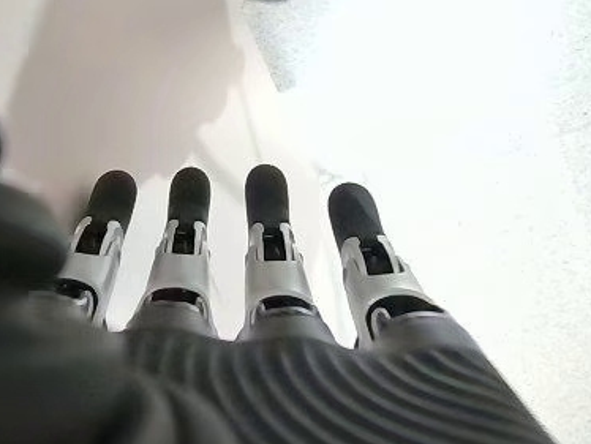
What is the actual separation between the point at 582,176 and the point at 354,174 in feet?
0.748

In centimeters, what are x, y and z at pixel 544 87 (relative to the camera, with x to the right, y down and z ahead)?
(24.5, -13.8, 53.7)

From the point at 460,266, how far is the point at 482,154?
138 millimetres

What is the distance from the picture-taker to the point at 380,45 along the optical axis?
0.525m

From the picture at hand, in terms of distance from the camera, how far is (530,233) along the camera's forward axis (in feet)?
1.971

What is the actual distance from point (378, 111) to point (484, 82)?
0.104 m

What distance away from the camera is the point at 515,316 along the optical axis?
641mm

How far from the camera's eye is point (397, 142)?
567mm

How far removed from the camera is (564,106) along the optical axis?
1.787ft

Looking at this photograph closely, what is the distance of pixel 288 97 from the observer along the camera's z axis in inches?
21.68

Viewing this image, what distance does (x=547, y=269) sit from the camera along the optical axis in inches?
24.22

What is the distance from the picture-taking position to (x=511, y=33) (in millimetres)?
515

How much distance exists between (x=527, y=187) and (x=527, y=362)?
227 mm

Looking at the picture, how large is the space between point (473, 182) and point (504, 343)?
214 mm

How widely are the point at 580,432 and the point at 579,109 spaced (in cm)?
40.6

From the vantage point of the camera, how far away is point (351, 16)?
1.689 feet

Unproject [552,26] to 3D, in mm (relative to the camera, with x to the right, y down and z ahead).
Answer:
(243, -191, 511)

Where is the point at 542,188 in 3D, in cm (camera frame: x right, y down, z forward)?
(26.0, -3.8, 58.0)
